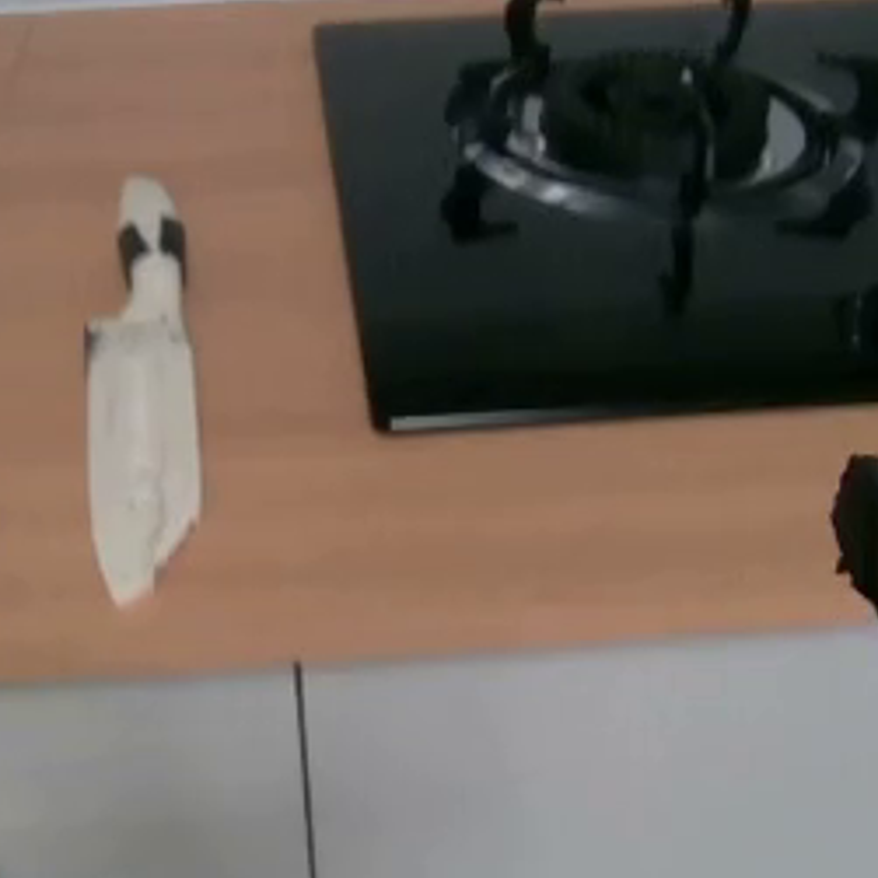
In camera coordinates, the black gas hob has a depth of 49 cm.
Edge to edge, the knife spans 4 cm.
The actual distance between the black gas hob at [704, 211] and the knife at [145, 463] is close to 27 cm.
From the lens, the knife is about 38 cm away.
